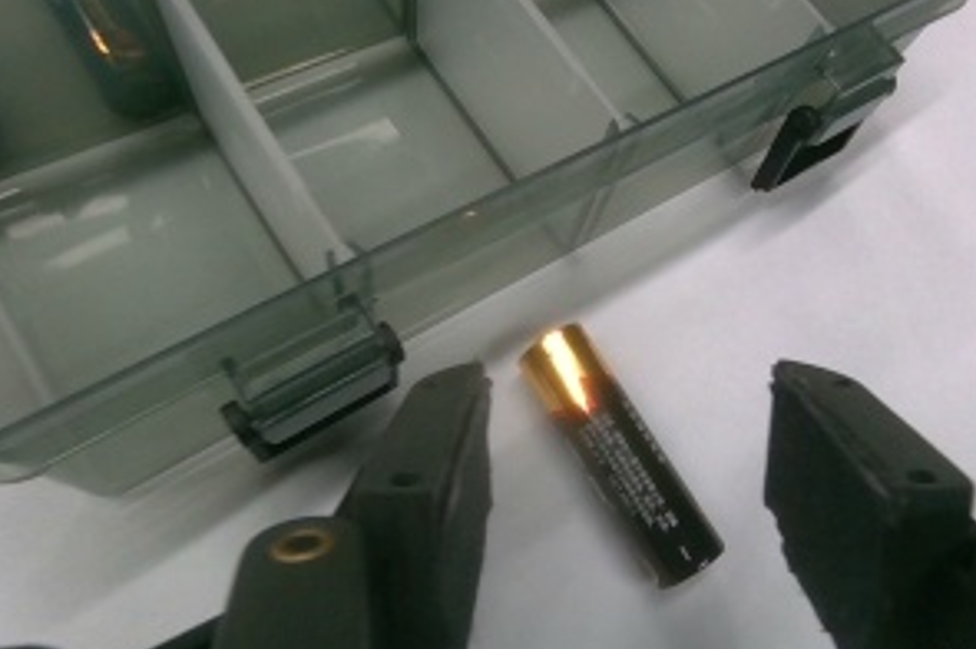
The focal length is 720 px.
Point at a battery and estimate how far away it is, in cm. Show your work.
Location: (620, 475)
Endpoints: (541, 335), (695, 571)
Apparent size = √((695 - 541)² + (571 - 335)²) = 282 px
Actual size ≈ 5.0 cm
Distance from the camera = focal length · actual size / apparent size = 720 · 5.0 / 282 = 12.8 cm
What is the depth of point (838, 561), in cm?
8.0
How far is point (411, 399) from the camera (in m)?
0.10
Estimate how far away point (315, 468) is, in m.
0.13
